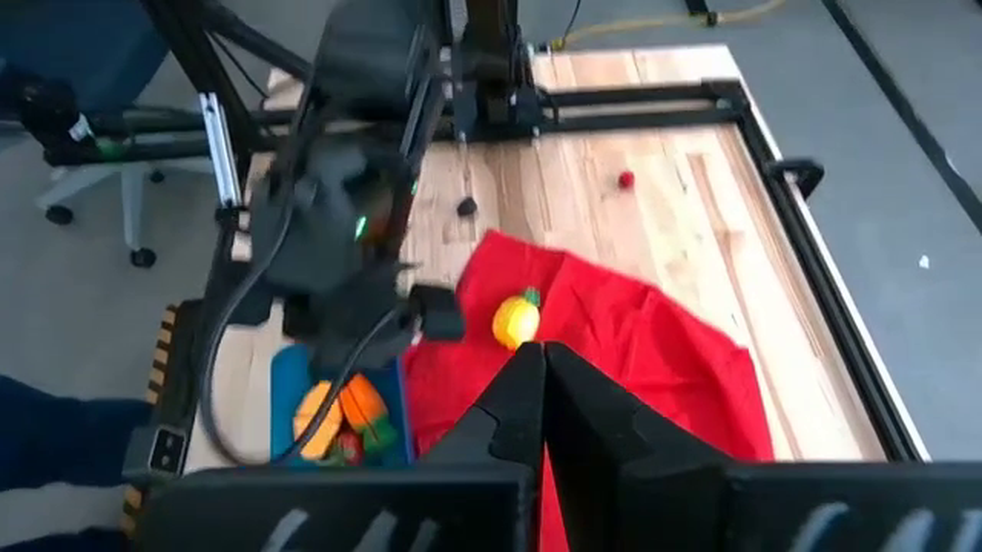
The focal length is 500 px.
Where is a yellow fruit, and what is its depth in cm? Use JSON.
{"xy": [516, 318], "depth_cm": 54.5}
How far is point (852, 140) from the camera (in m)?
1.957
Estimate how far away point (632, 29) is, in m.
2.325
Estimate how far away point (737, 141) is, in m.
0.739
